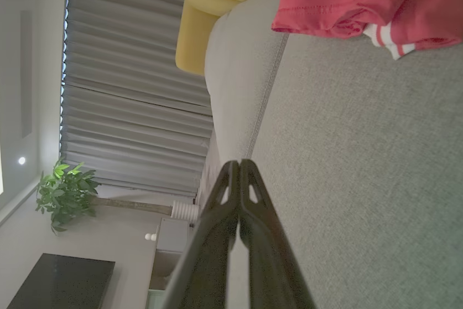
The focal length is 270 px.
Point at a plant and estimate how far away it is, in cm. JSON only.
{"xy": [65, 190], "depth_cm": 308.8}
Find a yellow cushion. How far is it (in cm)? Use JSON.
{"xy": [198, 20], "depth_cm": 259.9}
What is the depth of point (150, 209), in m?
3.62
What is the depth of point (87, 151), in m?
3.94
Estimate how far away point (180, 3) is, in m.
3.34
